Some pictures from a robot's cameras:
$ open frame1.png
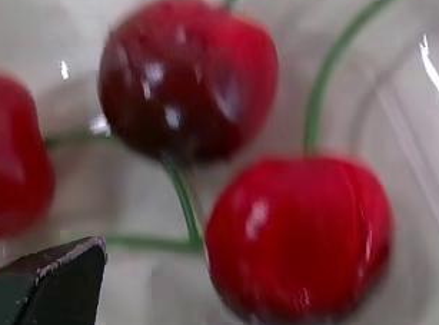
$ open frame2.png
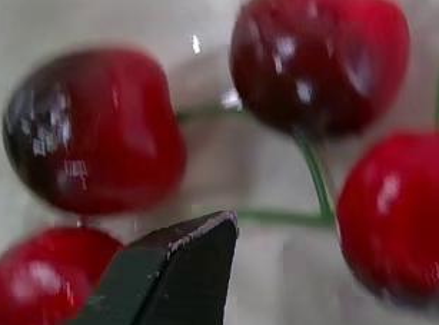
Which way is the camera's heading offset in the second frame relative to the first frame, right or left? left
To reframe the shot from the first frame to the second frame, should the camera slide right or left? left
